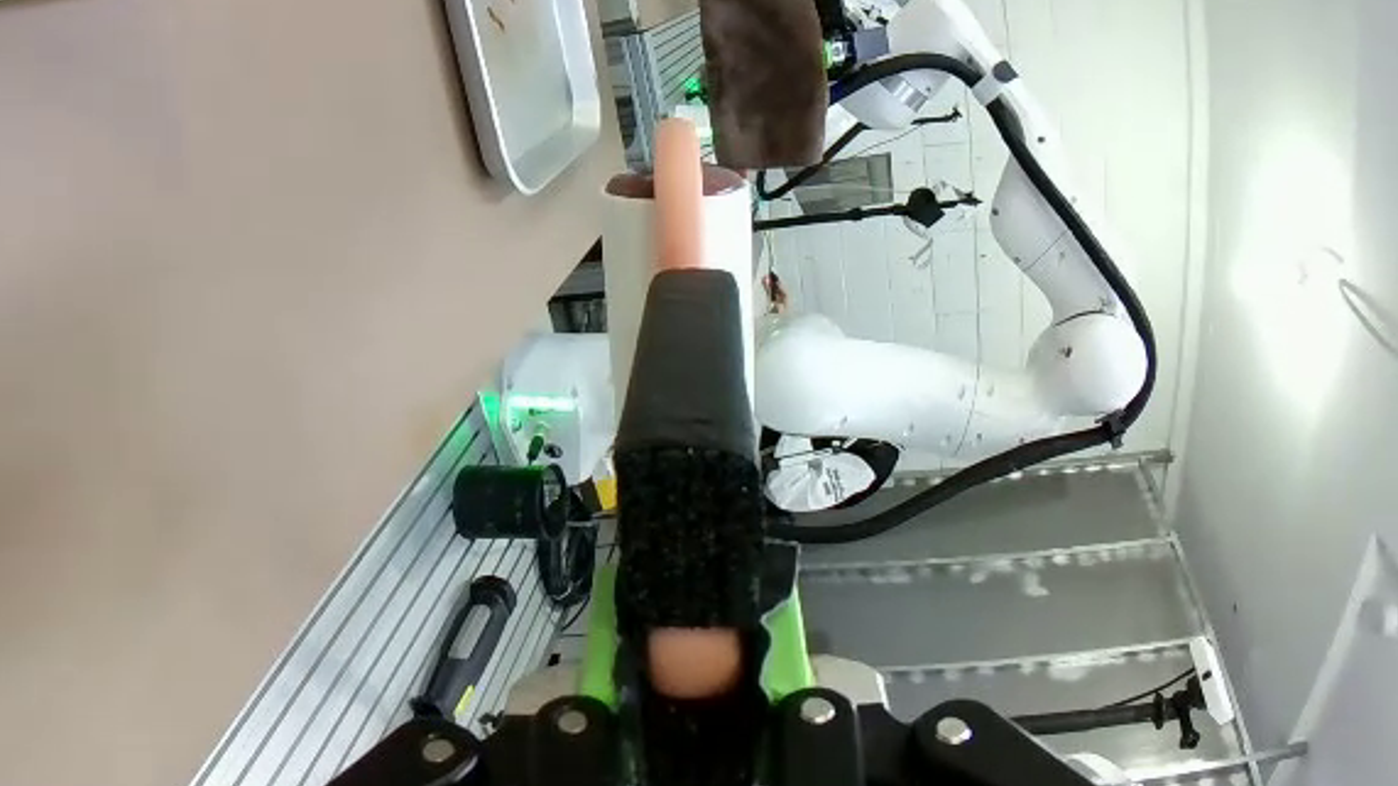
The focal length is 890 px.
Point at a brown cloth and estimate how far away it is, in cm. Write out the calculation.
Location: (760, 18)
Endpoints: (708, 77), (823, 65)
Size in the image = √((823 - 708)² + (77 - 65)²) = 116 px
Real size ≈ 9.8 cm
Distance from the camera = focal length · real size / size in the image = 890 · 9.8 / 116 = 75.2 cm
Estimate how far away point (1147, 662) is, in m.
2.811
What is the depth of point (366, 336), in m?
0.527
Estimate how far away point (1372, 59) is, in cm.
170.7
